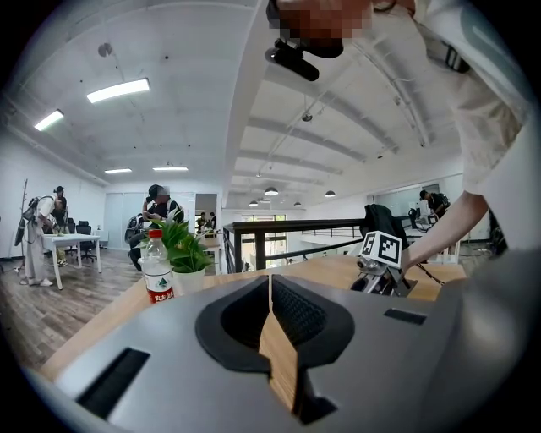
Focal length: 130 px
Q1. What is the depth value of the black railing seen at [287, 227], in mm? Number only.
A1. 864

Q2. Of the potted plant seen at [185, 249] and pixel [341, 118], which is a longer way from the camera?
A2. pixel [341, 118]

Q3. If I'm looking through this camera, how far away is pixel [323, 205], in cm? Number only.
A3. 666.1

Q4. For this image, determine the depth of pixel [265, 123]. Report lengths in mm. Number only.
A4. 3054

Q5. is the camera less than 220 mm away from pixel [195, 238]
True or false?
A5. False.

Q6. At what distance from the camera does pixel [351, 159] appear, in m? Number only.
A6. 4.638

